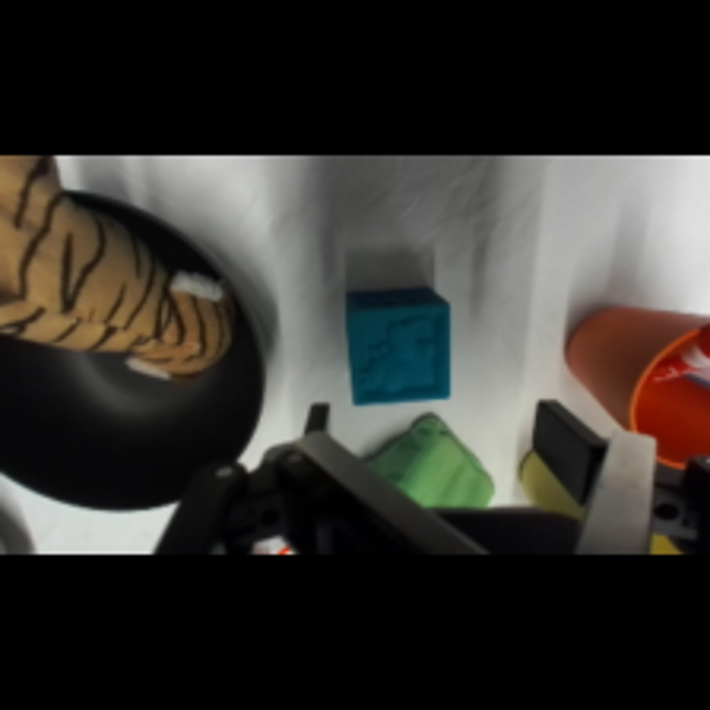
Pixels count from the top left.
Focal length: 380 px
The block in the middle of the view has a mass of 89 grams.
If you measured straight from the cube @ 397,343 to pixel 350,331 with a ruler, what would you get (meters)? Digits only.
0.027
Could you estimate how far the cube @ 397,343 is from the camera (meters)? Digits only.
0.208
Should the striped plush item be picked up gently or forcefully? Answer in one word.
Gently
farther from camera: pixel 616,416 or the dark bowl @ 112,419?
dark bowl @ 112,419
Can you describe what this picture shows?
A gripper is held over a white surface with several objects on it, including a block, a striped plush item in a round dark container, and a cup lying on its side.
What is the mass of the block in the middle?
The block in the middle has a mass of 89 grams.
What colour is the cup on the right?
The cup on the right is orange.
